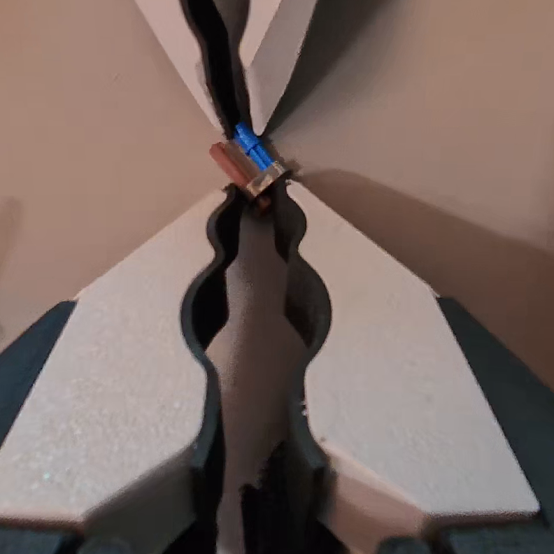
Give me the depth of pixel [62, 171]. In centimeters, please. 16.2
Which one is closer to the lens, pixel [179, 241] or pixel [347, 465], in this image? pixel [347, 465]
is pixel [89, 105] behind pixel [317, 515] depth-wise Yes.
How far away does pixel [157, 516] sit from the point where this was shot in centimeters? 7.1
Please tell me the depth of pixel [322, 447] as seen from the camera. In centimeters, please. 7.2
